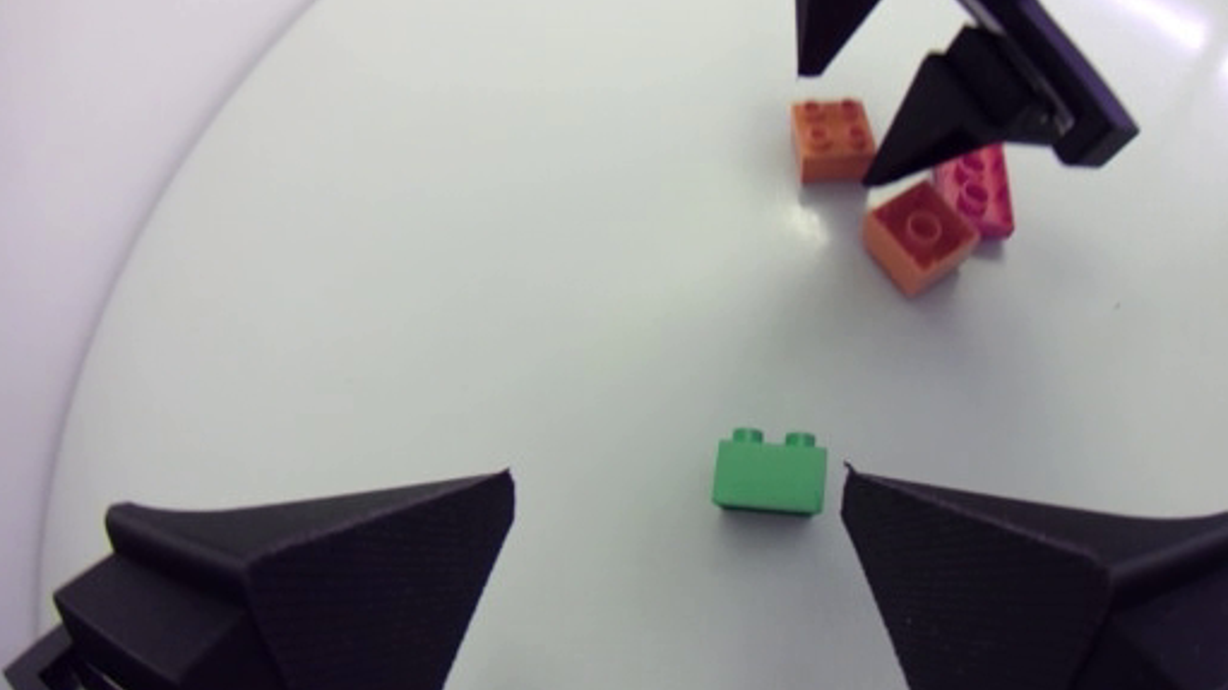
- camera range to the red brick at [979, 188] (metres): 0.194
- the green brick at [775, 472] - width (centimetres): 1.9
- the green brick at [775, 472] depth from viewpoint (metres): 0.149
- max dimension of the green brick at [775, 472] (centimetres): 3.2
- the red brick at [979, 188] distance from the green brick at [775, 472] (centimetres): 14.6
